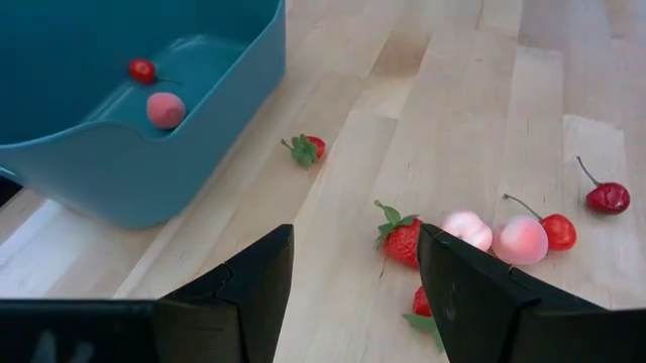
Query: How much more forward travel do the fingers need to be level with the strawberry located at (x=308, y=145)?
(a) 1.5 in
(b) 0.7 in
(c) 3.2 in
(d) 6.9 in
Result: d
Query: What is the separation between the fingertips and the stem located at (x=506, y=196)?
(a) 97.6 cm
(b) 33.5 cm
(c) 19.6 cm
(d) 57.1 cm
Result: c
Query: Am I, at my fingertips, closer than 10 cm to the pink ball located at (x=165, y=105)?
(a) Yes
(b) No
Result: b
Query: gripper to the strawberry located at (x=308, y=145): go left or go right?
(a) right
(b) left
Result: b
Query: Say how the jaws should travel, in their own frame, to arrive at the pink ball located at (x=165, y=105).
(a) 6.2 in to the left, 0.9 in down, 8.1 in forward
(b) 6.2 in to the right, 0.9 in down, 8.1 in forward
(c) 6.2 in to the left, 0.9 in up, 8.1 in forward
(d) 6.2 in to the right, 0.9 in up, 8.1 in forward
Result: c
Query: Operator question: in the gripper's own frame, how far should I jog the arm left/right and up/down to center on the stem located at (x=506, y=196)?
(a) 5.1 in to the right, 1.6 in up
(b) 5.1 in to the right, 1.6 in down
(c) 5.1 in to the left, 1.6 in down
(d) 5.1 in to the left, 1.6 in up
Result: b
